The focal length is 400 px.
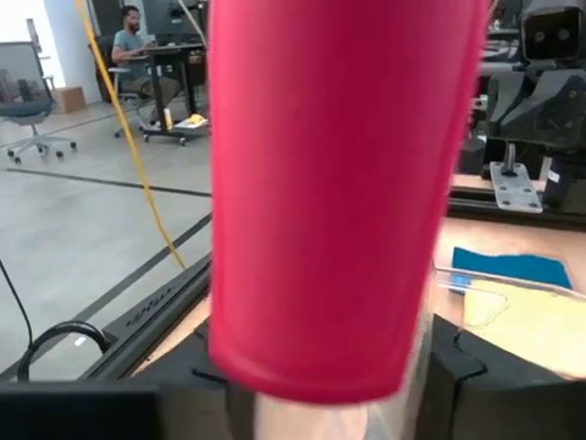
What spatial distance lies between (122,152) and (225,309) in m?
4.306

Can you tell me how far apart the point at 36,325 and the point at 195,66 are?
141.30 inches

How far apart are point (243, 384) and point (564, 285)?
0.409 m

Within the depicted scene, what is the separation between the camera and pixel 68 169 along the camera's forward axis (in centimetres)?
355.0

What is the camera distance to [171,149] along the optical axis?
3997 millimetres

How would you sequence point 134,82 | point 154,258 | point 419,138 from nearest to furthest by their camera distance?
point 419,138
point 154,258
point 134,82

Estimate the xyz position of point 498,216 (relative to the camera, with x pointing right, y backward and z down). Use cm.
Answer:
(26.8, -52.7, -0.4)

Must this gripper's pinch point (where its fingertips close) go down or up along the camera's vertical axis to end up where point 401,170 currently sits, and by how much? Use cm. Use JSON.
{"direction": "up", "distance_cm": 2.7}

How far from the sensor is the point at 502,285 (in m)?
0.362

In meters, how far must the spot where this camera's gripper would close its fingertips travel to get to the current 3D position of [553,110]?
0.317

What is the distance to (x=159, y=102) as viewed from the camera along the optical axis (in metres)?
4.210

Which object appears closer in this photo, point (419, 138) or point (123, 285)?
point (419, 138)

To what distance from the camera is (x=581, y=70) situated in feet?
1.057

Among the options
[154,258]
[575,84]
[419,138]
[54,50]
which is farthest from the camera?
[54,50]

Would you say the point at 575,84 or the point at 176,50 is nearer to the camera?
the point at 575,84

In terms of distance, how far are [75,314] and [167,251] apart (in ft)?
1.992

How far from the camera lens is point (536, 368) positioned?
6.3cm

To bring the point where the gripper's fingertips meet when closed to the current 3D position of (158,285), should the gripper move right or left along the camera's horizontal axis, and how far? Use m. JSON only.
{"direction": "left", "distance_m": 0.666}

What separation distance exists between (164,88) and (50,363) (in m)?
3.624

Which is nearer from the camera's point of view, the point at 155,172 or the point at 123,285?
the point at 123,285

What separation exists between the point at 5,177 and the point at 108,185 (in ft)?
3.588

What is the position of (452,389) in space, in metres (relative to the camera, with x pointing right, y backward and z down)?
(0.024, -0.061, 0.026)

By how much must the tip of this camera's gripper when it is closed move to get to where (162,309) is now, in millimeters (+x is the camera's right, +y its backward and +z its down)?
(-125, -248, 63)

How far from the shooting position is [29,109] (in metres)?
3.586

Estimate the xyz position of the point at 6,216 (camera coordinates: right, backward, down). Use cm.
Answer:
(-201.4, -266.3, -2.2)

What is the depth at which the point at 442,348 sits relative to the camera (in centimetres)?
6.8

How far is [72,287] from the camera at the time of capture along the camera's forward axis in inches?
74.58
